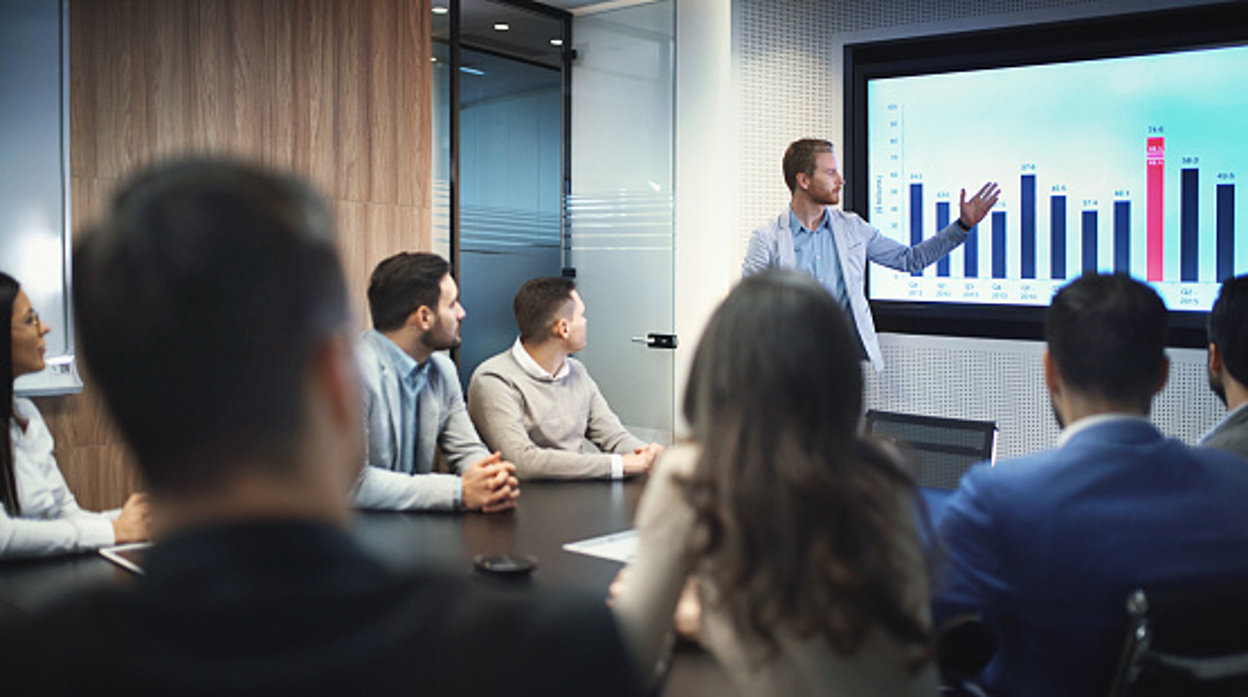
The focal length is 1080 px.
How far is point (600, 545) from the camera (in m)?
2.379
